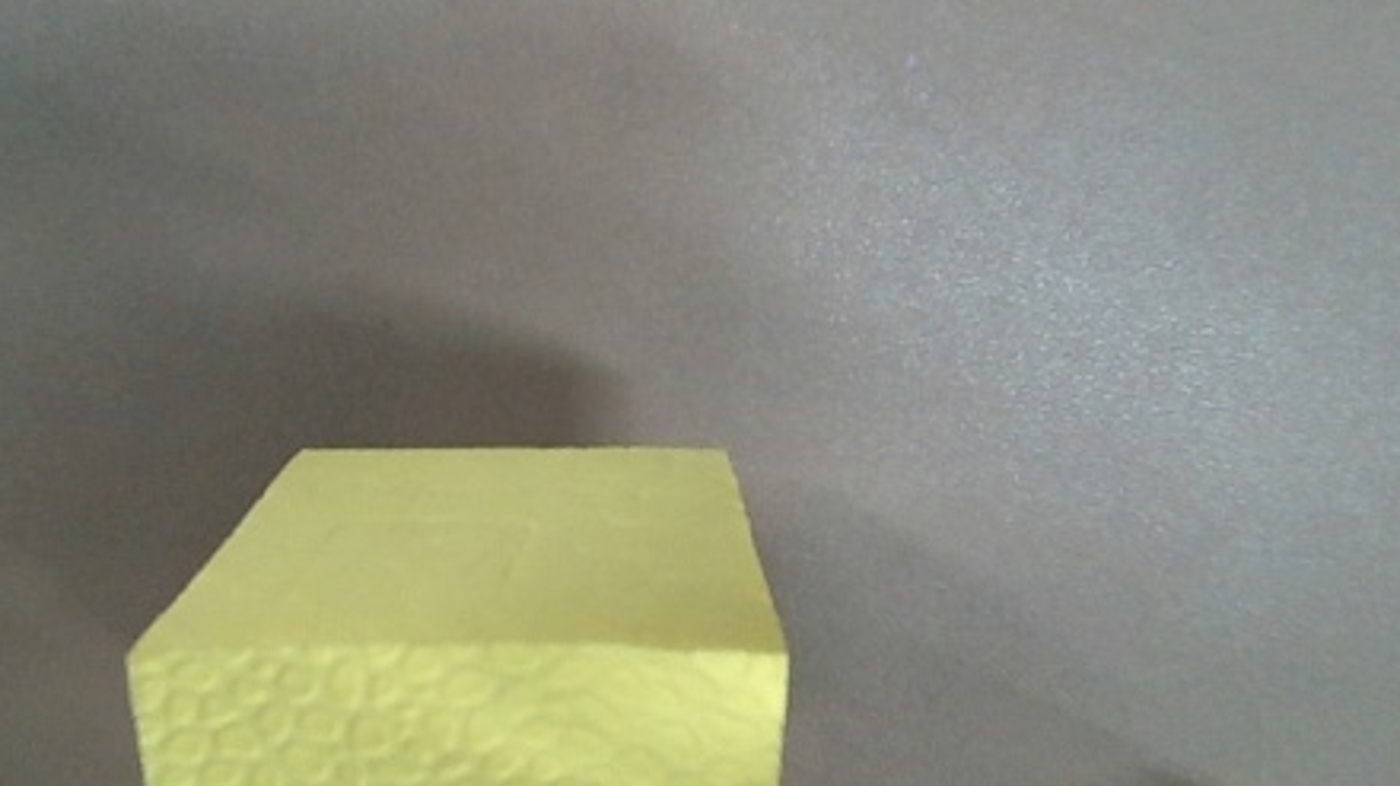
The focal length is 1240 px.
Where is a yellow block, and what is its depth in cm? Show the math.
Location: (462, 701)
Edges: (147, 785), (774, 785)
Size in pixels = 774 - 147 = 627 px
Physical size ~ 5.7 cm
Depth = focal length * physical size / size in pixels = 1240 * 5.7 / 627 = 11.3 cm
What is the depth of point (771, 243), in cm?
20.6
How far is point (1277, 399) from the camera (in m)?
0.206
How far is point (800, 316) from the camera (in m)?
0.208
